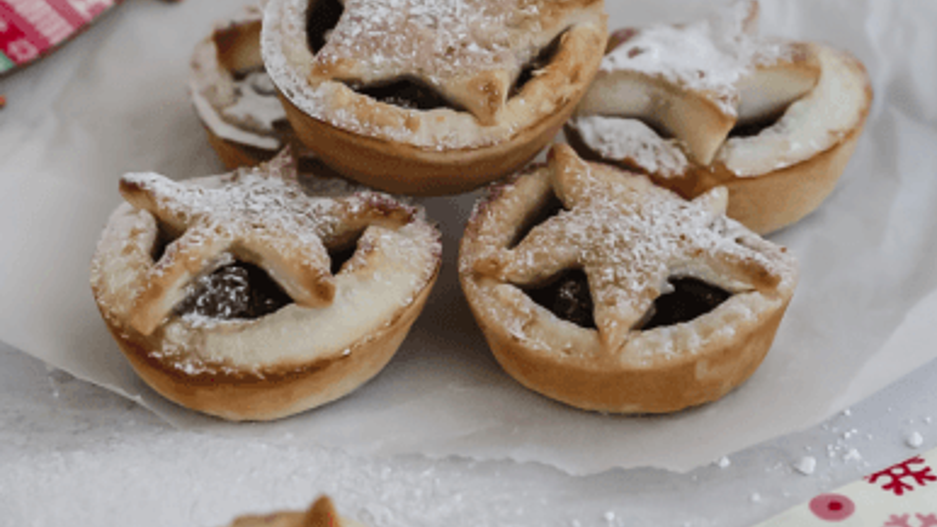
Need depth of the stack of mince pies from the camera. (in centimetres)
36.1 cm.

Need depth of pixel (23, 229) from the camera. (in centimetres)
39.3 cm.

i need the depth for pixel (299, 42)
(in centimetres)
37.0 cm.

